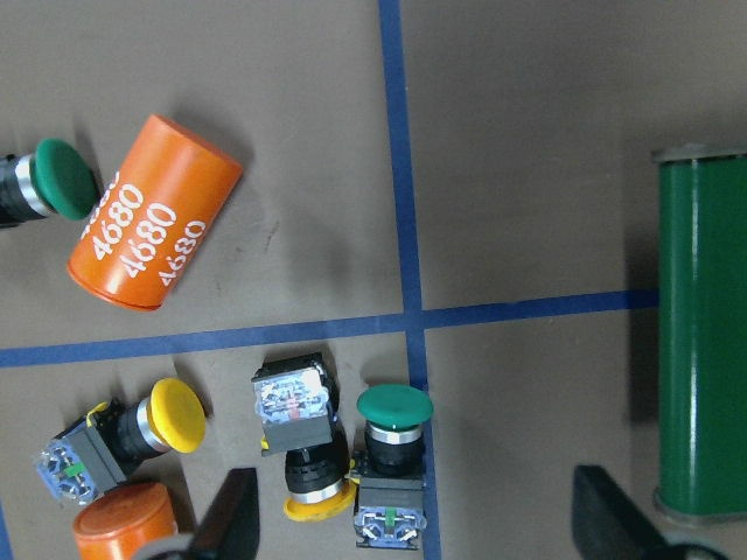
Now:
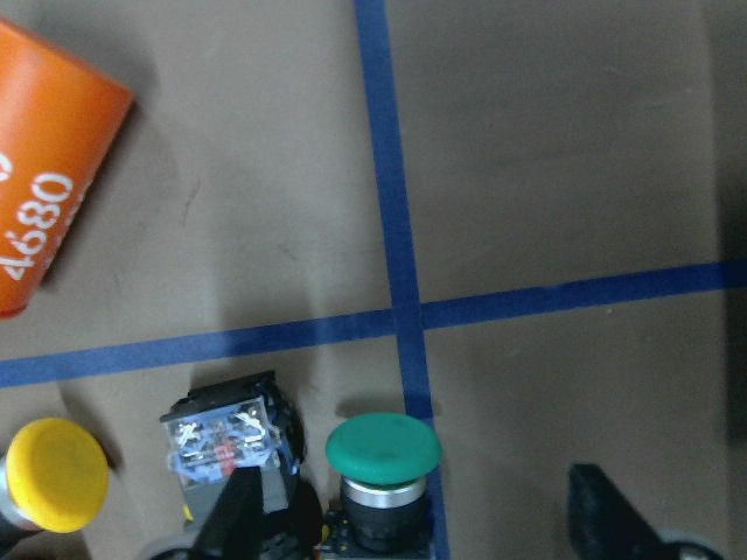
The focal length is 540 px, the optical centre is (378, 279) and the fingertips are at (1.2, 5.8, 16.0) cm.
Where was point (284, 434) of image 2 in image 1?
[329, 394]
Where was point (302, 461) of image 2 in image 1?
[338, 414]
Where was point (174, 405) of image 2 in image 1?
[257, 372]
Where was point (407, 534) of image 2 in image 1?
[409, 464]
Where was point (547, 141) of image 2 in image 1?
[512, 205]
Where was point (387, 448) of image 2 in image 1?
[398, 404]
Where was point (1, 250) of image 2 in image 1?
[162, 267]
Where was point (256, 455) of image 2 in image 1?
[312, 406]
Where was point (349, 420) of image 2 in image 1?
[371, 388]
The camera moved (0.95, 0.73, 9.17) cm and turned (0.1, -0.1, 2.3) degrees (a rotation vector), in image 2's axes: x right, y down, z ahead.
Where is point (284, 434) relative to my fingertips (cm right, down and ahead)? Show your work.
In image 1: (329, 394)
Lens distortion: small
Corrected for the turn = (329, 394) rotated by (-0.1, 0.1, -2.3) degrees = (335, 397)
Shift in x = 335 - 284 = 51 px
Pixels from centre = 335 - 378 = -43 px
Depth = (focal length * move right - pixels from centre * move ahead) / shift = (540 * 0.95 - (-43) * 9.17) / 51 = (513 - (-394.31)) / 51 = 907.31 / 51 = 17.8 cm
Right of the camera = (x - centre x) * depth / focal length = (284 - 378) * 17.8 / 540 = -3.1 cm
Down from the camera = (y - centre y) * depth / focal length = (434 - 279) * 17.8 / 540 = 5.1 cm
From the fingertips = (right, down, depth) - fingertips = (-3.1, 5.1, 17.8) - (1.2, 5.8, 16.0) = (-4.3, -0.7, 1.8) cm
Is that point where the fingertips would close? no
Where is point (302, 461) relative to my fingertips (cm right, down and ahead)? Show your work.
In image 1: (338, 414)
Lens distortion: small
Corrected for the turn = (338, 414) rotated by (-0.1, 0.1, -2.3) degrees = (344, 416)
Shift in y = 416 - 461 = -45 px
Pixels from centre = 416 - 279 = 137 px
Depth = (focal length * move down - pixels from centre * move ahead) / shift = (540 * 0.73 - 137 * 9.17) / (-45) = (394.2 - 1256.29) / (-45) = -862.09 / (-45) = 19.2 cm
Right of the camera = (x - centre x) * depth / focal length = (302 - 378) * 19.2 / 540 = -2.7 cm
Down from the camera = (y - centre y) * depth / focal length = (461 - 279) * 19.2 / 540 = 6.5 cm
From the fingertips = (right, down, depth) - fingertips = (-2.7, 6.5, 19.2) - (1.2, 5.8, 16.0) = (-3.9, 0.7, 3.2) cm
Is that point where the fingertips would close? no
